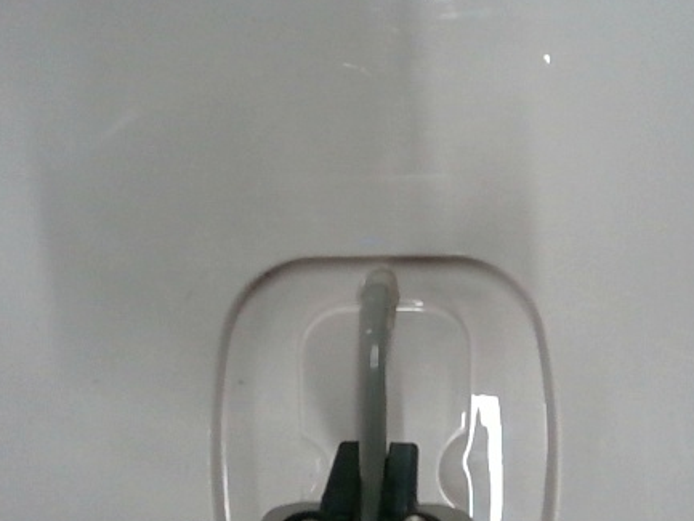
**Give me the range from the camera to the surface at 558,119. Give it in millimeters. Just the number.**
173

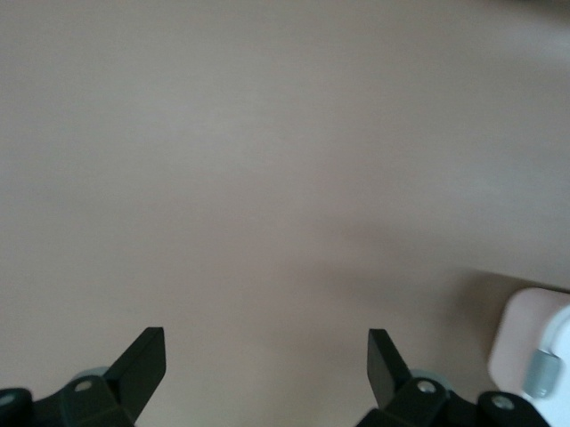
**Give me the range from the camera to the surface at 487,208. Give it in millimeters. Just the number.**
602

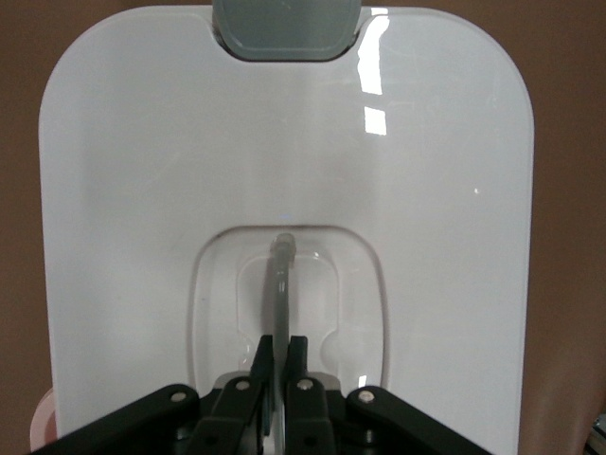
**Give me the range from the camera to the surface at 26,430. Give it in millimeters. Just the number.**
445

